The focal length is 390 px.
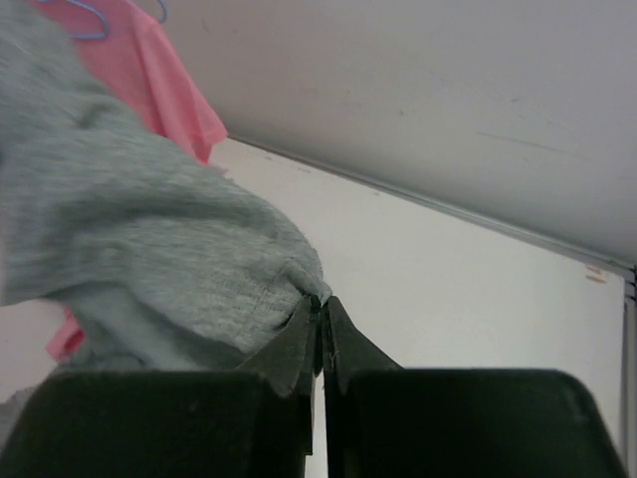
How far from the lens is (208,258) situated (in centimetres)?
16.0

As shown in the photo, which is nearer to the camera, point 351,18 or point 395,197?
point 351,18

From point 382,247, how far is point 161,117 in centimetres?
39.5

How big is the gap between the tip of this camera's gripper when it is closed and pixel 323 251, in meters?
0.519

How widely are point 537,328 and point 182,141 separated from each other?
23.47 inches

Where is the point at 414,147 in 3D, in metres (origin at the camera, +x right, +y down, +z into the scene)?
(0.168, -0.173, 0.720)

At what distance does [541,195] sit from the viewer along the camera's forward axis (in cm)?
68.2

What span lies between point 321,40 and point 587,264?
589 millimetres

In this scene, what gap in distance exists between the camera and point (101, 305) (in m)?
0.173

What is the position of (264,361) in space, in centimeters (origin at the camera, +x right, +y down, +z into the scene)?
(-1.3, 2.6, 8.3)

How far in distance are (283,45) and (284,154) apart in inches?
8.50

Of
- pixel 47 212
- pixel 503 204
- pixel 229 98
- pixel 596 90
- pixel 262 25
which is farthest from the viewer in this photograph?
pixel 229 98

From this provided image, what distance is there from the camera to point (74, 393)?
3.3 centimetres

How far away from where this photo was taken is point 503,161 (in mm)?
666

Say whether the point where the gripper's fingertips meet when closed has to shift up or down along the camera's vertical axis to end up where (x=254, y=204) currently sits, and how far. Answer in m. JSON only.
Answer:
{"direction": "up", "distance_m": 0.039}

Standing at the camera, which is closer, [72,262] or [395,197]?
[72,262]

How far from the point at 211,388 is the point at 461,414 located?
0.068 ft

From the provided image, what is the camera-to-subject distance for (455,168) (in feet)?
2.350

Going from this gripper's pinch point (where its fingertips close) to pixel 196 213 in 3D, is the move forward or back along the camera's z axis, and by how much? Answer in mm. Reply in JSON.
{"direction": "forward", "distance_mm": 21}

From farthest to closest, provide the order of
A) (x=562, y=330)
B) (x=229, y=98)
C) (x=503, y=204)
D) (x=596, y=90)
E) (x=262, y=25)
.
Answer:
1. (x=229, y=98)
2. (x=503, y=204)
3. (x=262, y=25)
4. (x=562, y=330)
5. (x=596, y=90)

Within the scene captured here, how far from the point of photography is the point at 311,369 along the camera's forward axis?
0.080 metres

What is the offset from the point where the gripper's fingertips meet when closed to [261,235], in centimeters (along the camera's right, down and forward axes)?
(-2.5, -2.6, 1.9)

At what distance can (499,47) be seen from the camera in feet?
1.774

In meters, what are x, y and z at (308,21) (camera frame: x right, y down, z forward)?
(-0.025, -0.356, 0.629)

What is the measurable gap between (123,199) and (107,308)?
49 mm

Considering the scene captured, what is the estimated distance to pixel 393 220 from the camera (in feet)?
2.321

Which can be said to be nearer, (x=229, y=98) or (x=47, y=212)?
(x=47, y=212)
